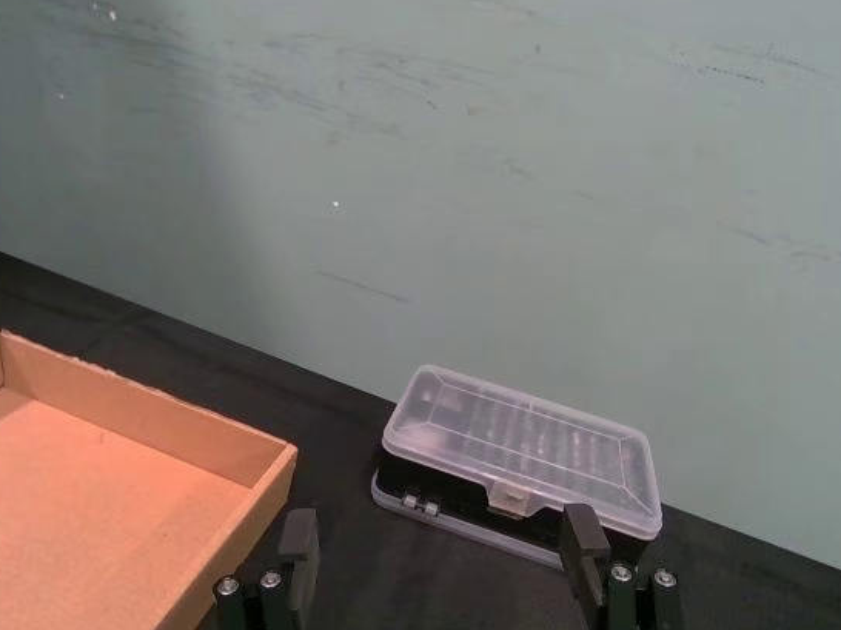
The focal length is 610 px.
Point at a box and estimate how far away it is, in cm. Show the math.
Position in the image: (485, 459)
Opposite edges: (385, 428), (661, 520)
Apparent span = √((661 − 385)² + (520 − 428)²) = 291 px
Actual span ≈ 15.6 cm
Distance = focal length × actual span ÷ apparent span = 610 × 15.6 ÷ 291 = 32.7 cm
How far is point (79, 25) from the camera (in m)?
0.726
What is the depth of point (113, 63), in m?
0.729
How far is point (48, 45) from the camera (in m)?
0.753
